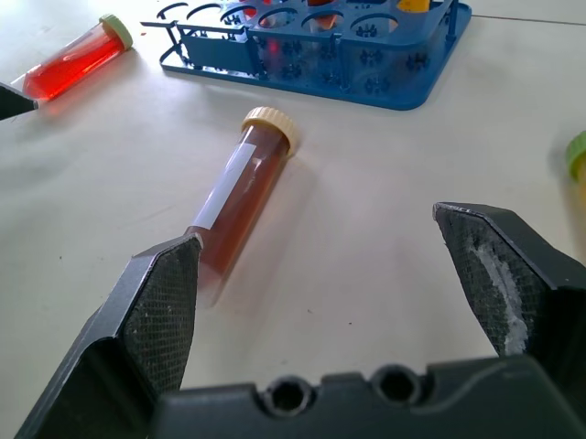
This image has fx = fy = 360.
1. Tell me the distance between the spot at pixel (26, 284) and the spot at pixel (185, 289). [metres] Roughly is fine.
0.16
2. Let me know the depth of the spot at pixel (552, 232). [metres] Roughly is fine.
0.16
3. Report the depth value at the spot at pixel (60, 161). [metres] Roughly is fine.
0.26
